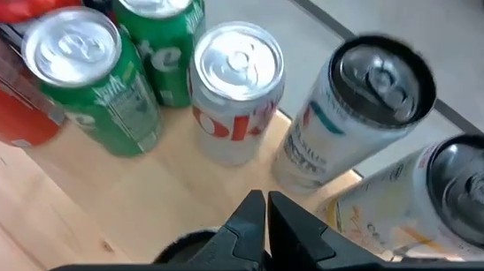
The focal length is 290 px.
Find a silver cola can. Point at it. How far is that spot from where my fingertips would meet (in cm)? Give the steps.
Where the fingertips would meet: pixel (272, 206), depth ≈ 10.9 cm
Silver cola can: pixel (237, 76), depth ≈ 17.3 cm
Forward = object depth - fingertip depth = 17.3 - 10.9 = 6.4 cm
Right of the fingertips ≈ -1.4 cm
Down from the fingertips ≈ -6.7 cm
Straight-line distance = √(forward² + right² + down²) = √(6.4² + (-1.4)² + (-6.7)²) = 9.4 cm
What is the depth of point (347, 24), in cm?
160.0
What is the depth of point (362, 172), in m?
1.336
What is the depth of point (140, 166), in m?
0.271
